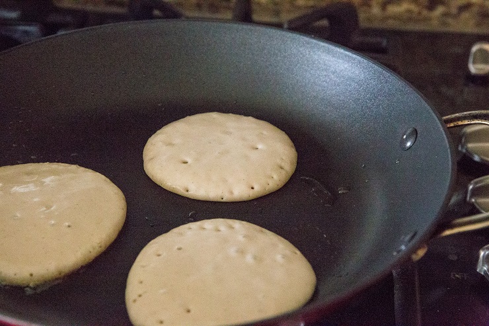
The distance from the pancake at <219, 157> to the spot at pixel <373, 237> is 0.11 m.
As the crow flies, the spot at pixel <242, 191> to the spot at pixel <112, 178> is 0.08 m.
The camera depth at the spot at pixel <238, 235> is 0.44 m.
The depth of the pancake at <219, 157> is 0.49 m.
